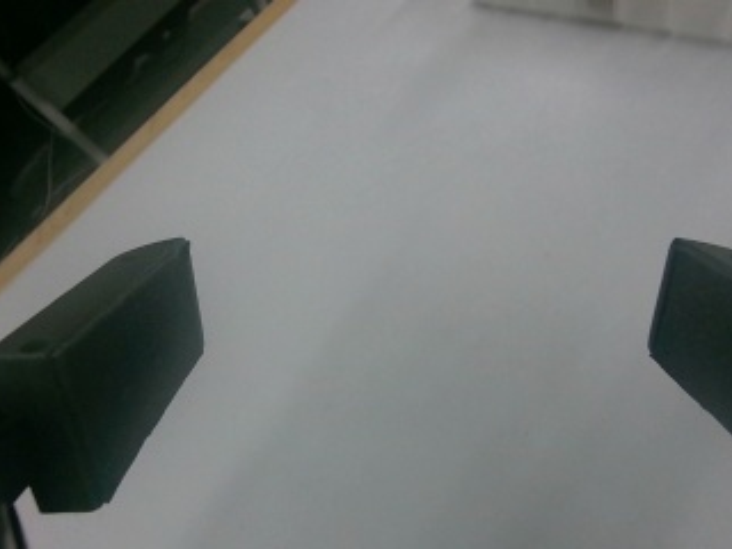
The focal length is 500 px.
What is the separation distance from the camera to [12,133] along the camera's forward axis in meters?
1.778

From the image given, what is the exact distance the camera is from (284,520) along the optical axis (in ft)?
0.634

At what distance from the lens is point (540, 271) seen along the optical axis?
0.684 feet

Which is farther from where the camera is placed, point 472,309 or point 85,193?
point 85,193

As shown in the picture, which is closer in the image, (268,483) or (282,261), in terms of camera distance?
(268,483)

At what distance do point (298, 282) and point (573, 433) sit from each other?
0.474ft

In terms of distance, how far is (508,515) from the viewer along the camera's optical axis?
166mm

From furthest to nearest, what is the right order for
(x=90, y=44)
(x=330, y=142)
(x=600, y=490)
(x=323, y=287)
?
(x=90, y=44), (x=330, y=142), (x=323, y=287), (x=600, y=490)

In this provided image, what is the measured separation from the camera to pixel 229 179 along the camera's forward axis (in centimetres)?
31.9

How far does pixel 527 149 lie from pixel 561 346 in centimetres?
10.7

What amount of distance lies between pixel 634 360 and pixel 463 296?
0.235ft

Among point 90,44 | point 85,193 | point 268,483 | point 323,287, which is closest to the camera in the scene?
point 268,483

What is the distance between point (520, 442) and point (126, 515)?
6.74 inches

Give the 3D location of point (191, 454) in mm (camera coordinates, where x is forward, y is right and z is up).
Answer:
(224, -77, -80)

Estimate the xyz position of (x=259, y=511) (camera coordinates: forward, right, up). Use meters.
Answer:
(0.199, -0.042, -0.094)

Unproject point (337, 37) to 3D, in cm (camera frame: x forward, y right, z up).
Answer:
(36.5, -2.0, 17.4)

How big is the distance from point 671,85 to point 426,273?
15.2 cm

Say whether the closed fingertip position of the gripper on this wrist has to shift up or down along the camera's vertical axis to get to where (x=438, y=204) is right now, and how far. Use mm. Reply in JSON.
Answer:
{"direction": "up", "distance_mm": 37}

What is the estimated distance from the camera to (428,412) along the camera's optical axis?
19.4 cm

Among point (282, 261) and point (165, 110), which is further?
point (165, 110)

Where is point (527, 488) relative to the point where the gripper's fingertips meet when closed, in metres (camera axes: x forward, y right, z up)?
(0.058, 0.040, -0.072)

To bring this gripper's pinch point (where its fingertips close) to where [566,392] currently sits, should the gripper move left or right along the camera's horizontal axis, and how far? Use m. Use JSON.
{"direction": "right", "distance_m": 0.059}

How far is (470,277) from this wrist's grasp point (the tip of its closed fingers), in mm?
112

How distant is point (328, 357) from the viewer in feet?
0.735

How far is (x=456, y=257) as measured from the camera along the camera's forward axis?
0.745 feet

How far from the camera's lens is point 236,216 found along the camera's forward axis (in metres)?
0.297

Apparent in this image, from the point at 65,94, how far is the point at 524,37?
1.590 metres
